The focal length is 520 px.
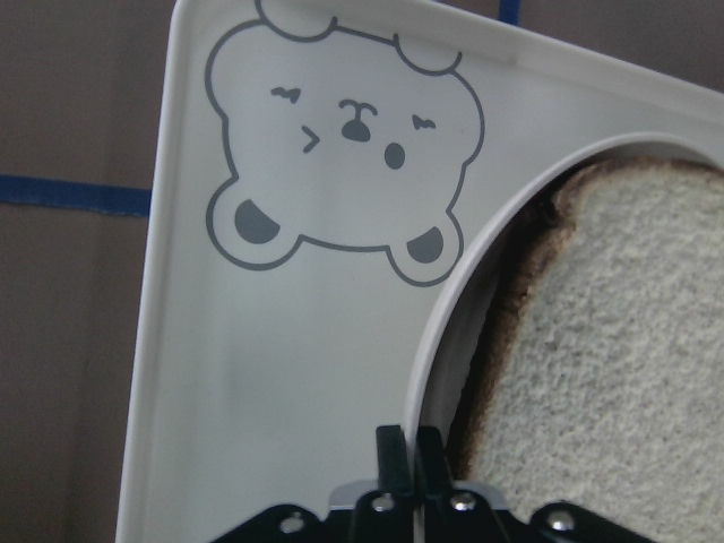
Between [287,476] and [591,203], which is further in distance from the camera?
[287,476]

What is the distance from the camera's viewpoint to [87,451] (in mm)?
175

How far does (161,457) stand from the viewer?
7.07 inches

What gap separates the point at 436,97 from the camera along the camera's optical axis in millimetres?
219

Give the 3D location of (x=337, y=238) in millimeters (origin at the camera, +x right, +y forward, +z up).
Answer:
(-11, 204, 14)

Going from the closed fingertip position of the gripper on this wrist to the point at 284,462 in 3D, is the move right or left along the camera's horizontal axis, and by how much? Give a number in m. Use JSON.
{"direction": "left", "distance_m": 0.042}

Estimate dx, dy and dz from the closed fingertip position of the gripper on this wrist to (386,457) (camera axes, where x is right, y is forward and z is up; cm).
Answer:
(-0.7, -2.2, 0.9)

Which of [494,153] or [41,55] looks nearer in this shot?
[41,55]

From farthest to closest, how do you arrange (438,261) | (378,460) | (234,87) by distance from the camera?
1. (438,261)
2. (234,87)
3. (378,460)

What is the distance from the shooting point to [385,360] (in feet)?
0.691

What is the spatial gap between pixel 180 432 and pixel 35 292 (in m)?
0.066

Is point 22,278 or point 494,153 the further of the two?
point 494,153

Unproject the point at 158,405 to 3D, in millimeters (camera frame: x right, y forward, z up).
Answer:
(-71, 180, -45)

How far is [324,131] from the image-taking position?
203mm

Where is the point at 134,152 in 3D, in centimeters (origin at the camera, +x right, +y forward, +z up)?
(-7.9, 18.0, 4.2)

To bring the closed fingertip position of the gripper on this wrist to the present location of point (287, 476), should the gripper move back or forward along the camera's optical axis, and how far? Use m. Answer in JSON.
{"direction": "forward", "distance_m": 0.036}

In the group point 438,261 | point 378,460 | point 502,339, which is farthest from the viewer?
point 438,261

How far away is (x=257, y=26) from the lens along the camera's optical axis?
196 mm

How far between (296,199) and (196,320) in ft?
0.189

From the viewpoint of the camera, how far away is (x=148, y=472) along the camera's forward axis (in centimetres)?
17.7

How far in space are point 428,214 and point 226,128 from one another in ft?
0.281

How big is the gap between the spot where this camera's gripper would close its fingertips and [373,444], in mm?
50

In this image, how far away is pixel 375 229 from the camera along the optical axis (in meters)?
0.210

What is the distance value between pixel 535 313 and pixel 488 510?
6.7 centimetres

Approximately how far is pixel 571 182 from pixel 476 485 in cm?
9.4

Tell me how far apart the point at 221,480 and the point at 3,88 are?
149 mm

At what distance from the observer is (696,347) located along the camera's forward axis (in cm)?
18.0
